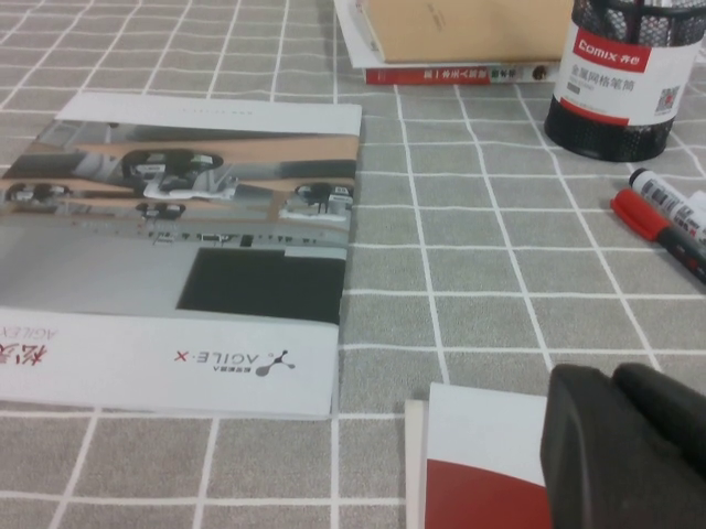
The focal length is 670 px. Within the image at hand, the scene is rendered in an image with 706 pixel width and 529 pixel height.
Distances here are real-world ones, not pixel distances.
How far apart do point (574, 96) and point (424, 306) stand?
0.202 m

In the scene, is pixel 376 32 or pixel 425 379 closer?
pixel 425 379

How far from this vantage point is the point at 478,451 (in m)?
0.259

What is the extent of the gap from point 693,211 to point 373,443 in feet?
0.770

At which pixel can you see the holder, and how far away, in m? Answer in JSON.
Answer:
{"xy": [623, 77], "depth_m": 0.410}

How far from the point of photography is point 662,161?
0.443 meters

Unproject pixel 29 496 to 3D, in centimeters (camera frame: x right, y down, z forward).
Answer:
(-11.6, 8.2, 24.6)

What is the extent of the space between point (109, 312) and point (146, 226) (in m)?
0.070

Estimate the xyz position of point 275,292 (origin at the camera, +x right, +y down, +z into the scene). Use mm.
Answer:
(-35, 9, 330)

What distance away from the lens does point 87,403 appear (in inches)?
10.94

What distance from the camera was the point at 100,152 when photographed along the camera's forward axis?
43.6 centimetres

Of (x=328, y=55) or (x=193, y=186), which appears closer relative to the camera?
(x=193, y=186)

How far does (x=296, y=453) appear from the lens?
0.857ft

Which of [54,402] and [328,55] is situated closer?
[54,402]

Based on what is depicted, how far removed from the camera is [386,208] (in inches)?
15.54

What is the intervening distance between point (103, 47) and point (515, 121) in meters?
0.357

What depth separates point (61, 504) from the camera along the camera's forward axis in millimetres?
244

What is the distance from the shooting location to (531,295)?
0.337 m
